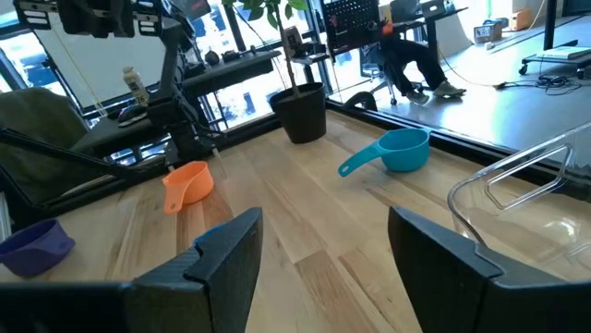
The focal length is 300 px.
the teal handle seen at <372, 152> from gripper fingertips (centimetres) = 32
the orange cup seen at <187, 181> from gripper fingertips (centimetres) = 45
